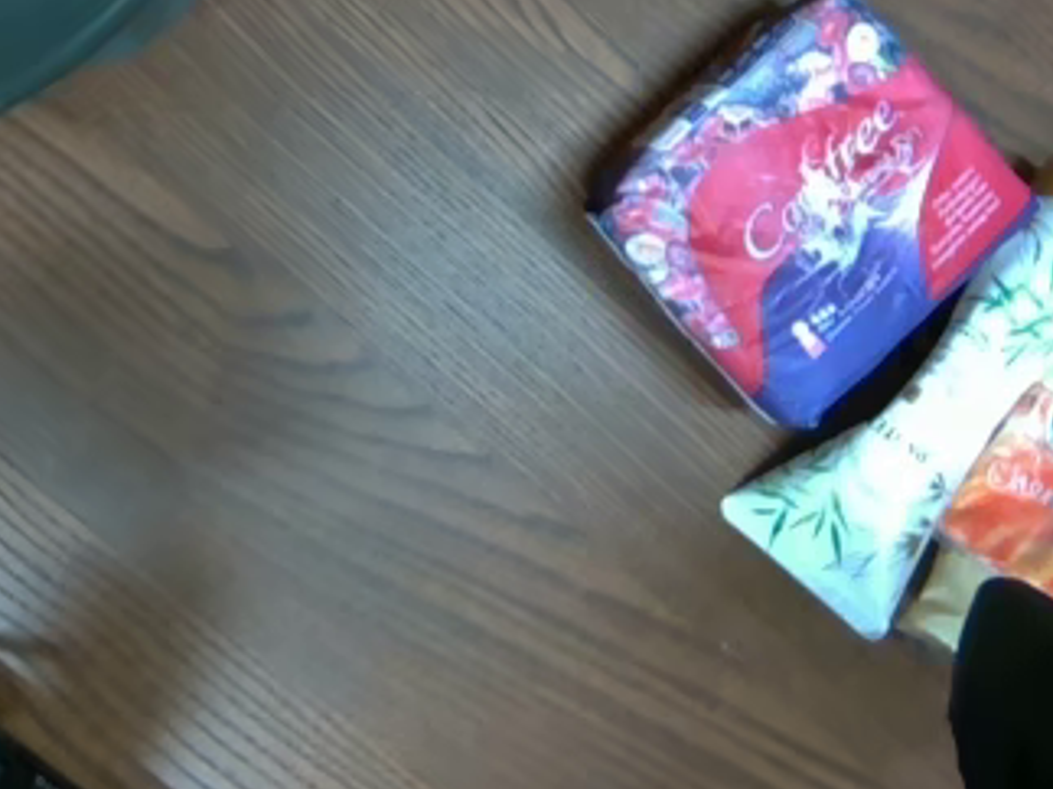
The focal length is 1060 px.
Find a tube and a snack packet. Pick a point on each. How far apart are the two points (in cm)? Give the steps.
Tube: at (839, 510), depth ~ 40.9 cm
Snack packet: at (816, 197), depth ~ 38.3 cm
Gap across the image ~ 12.1 cm
Depth gap = 40.9 - 38.3 = 2.6 cm
Distance = sqrt(gap across the image**2 + depth gap**2) = sqrt(12.1**2 + 2.6**2) = 12.4 cm
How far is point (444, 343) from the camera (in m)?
0.43
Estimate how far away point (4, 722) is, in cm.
41.7
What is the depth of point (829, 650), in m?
0.45
